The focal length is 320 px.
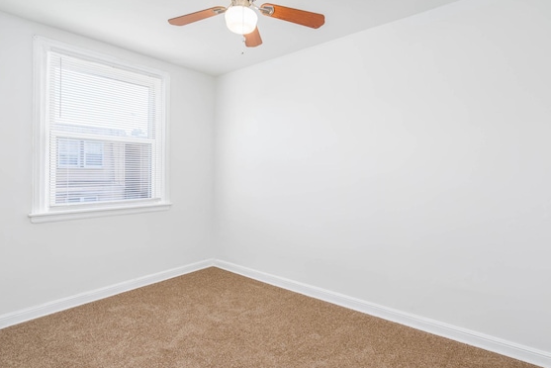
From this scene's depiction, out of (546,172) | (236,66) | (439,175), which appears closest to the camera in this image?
(546,172)

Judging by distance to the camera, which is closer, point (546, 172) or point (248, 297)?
point (546, 172)

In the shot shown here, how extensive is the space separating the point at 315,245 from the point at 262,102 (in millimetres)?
1710

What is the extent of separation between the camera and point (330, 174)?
3.06 meters

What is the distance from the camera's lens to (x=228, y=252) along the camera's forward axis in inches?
160

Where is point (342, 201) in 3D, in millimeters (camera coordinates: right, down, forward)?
(637, 162, 2979)

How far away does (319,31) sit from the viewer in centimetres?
278

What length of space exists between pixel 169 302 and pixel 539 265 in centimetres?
298

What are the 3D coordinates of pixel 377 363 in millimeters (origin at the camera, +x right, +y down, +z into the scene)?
(674, 1183, 2086)

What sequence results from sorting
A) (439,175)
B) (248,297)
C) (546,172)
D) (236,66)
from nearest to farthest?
(546,172) → (439,175) → (248,297) → (236,66)

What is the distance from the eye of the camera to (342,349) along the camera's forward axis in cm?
224

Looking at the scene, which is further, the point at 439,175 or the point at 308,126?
the point at 308,126

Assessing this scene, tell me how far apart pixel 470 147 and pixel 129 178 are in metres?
3.22

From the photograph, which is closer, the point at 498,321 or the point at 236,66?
the point at 498,321

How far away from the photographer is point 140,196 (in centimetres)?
356

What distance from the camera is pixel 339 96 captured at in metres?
2.97

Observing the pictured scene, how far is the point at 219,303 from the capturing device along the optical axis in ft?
9.97

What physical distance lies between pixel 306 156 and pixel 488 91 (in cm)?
163

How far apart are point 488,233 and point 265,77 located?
8.65 feet

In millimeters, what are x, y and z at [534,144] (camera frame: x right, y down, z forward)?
(1696, -256, 2035)

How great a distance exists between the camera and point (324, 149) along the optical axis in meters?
3.10

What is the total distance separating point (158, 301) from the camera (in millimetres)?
3082

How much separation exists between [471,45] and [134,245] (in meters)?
3.57
